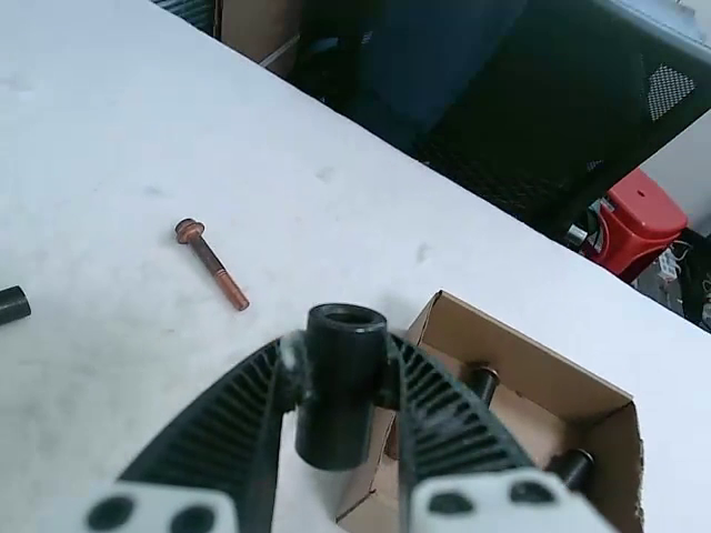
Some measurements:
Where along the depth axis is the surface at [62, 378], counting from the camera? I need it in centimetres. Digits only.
28.5
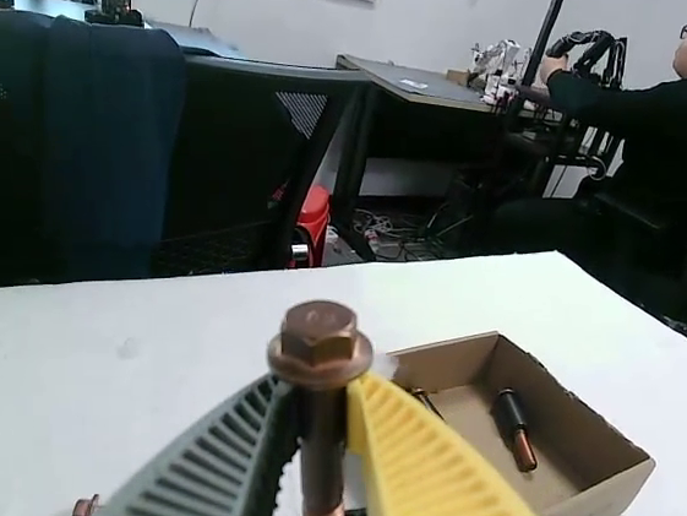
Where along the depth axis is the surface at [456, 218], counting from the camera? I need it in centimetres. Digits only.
353.8
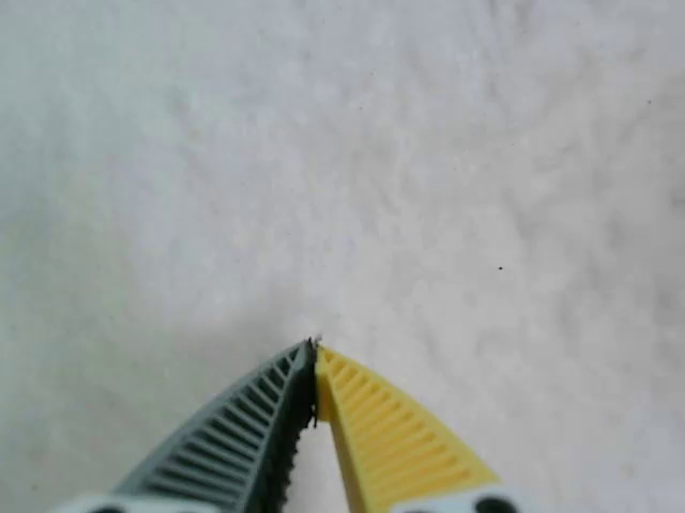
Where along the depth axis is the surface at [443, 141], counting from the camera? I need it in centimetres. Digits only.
14.9
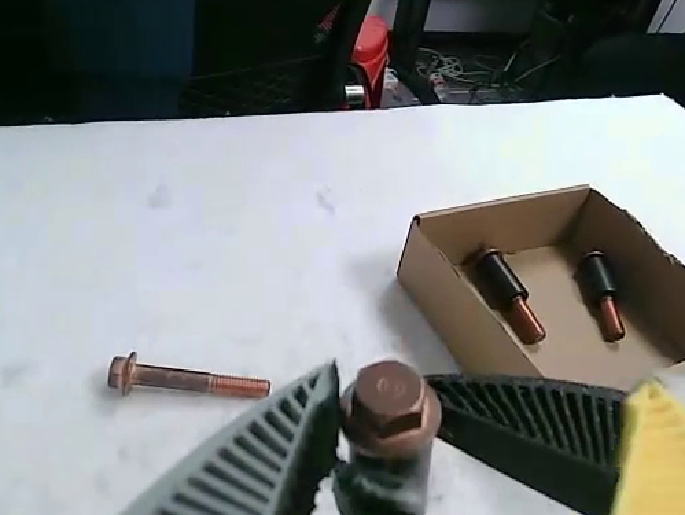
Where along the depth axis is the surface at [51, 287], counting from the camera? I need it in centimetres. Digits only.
36.2
